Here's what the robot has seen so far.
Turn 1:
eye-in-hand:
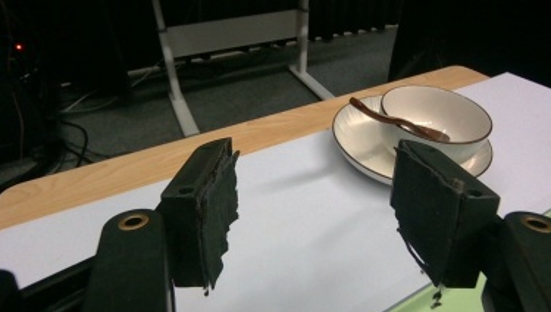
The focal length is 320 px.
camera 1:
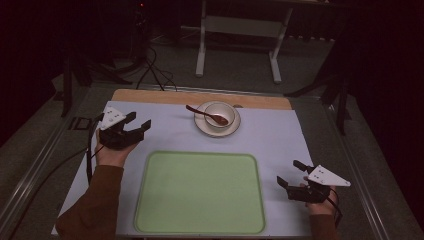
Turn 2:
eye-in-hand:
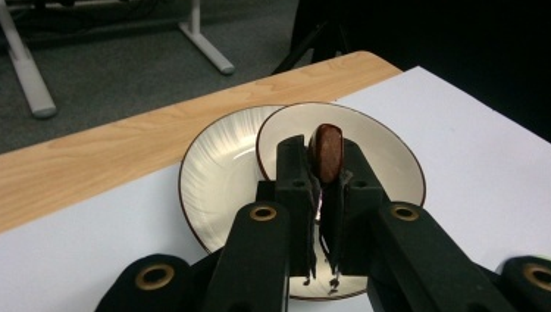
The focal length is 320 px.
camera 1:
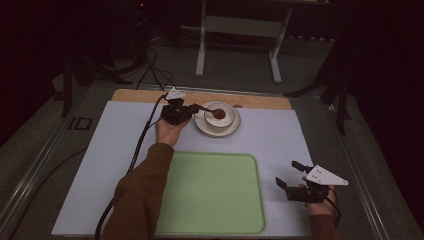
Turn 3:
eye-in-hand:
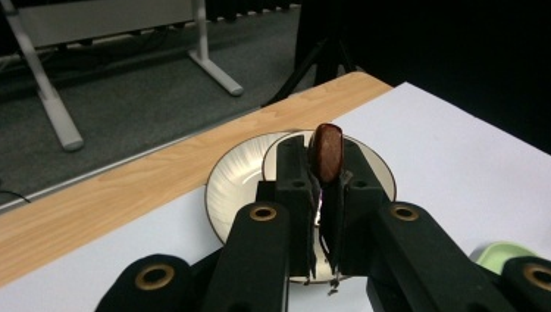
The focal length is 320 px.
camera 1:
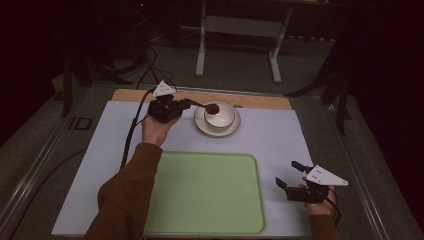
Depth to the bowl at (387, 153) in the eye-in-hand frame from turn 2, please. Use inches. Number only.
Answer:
9.2
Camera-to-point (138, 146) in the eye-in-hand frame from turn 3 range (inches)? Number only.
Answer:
50.3
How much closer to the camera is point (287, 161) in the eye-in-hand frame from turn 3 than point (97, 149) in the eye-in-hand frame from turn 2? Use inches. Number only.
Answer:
7.8
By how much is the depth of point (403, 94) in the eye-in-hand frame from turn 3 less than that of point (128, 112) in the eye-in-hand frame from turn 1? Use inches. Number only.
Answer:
45.7
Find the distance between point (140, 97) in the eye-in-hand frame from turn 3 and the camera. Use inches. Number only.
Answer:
59.6
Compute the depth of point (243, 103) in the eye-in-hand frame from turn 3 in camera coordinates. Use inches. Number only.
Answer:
61.0
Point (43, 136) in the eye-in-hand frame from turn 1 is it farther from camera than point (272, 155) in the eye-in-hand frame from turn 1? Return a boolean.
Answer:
true
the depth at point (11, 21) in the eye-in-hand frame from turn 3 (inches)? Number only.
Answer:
45.9
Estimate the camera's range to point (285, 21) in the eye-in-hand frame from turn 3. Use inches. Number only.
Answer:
94.4
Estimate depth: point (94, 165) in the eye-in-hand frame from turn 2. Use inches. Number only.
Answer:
11.1
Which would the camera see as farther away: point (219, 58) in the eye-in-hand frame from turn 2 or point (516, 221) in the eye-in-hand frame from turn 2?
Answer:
point (219, 58) in the eye-in-hand frame from turn 2
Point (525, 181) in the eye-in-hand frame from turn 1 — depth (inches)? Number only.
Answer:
13.8
